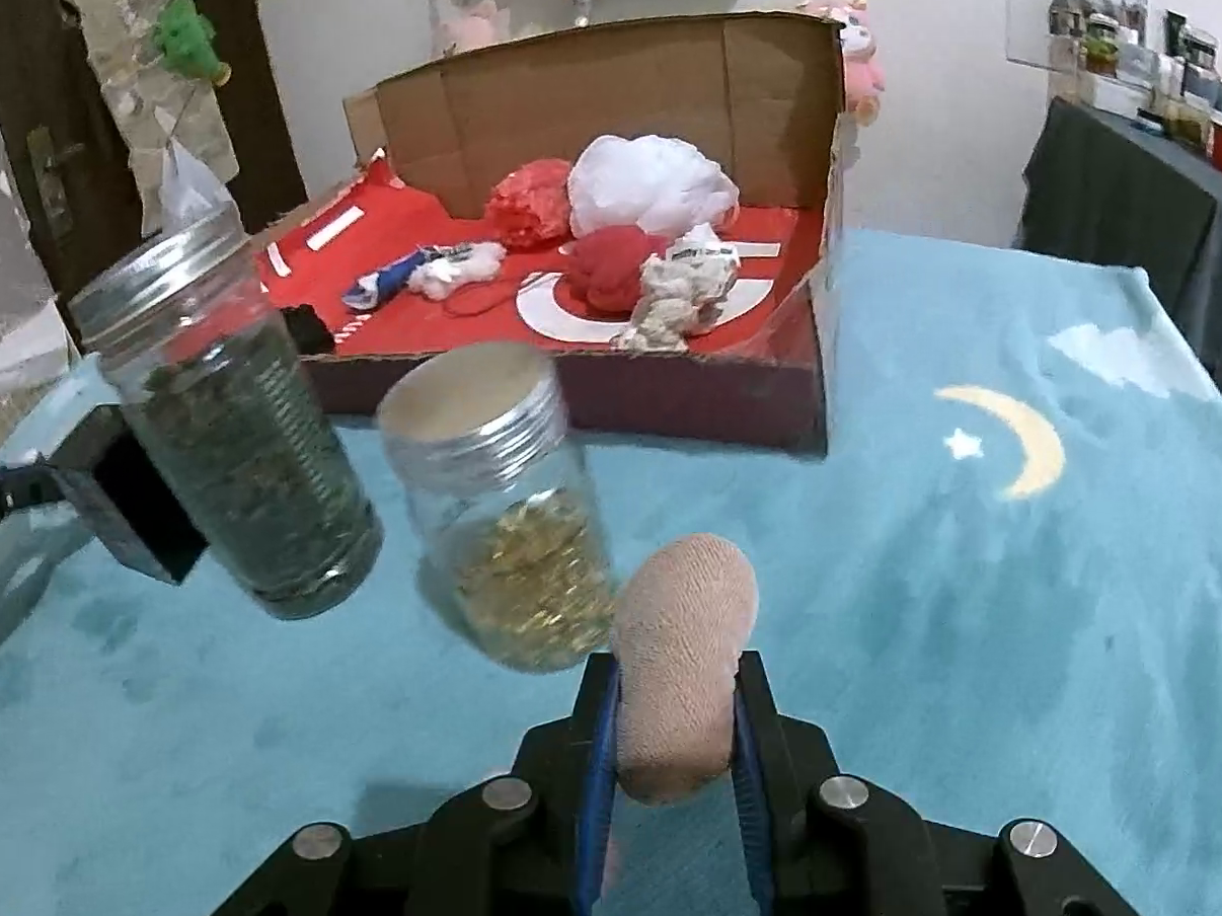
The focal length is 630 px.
closer: the gold-filled jar at [513, 535] or the beige fabric roll at [683, 667]:
beige fabric roll
the blue tabletop at [1028, 635] camera distance (mm):
152
the gold-filled jar at [513, 535] breadth (mm):
42
